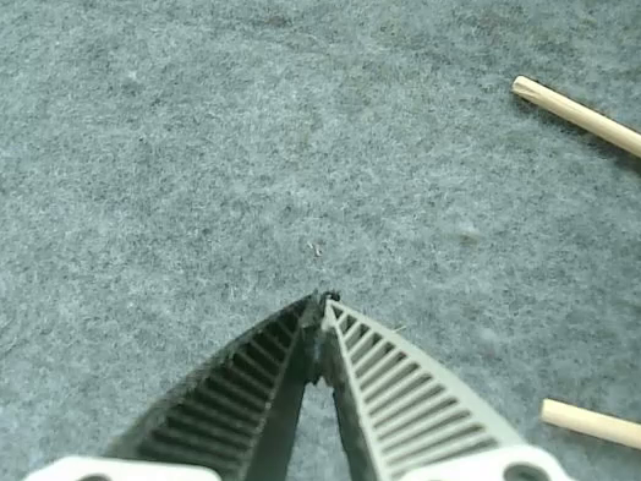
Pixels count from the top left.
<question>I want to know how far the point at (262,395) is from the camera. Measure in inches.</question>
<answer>Roughly 3.8in from the viewpoint.</answer>
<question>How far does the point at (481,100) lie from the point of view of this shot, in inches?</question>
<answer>About 6.9in.</answer>
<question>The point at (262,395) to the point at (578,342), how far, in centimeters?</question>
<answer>It comes to 9.2cm.</answer>
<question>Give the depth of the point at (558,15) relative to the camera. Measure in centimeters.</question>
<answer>The camera is 17.9cm from the point at (558,15).</answer>
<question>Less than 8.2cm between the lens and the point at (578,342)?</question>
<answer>No</answer>
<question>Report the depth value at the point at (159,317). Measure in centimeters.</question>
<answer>Somewhere near 17.1cm.</answer>
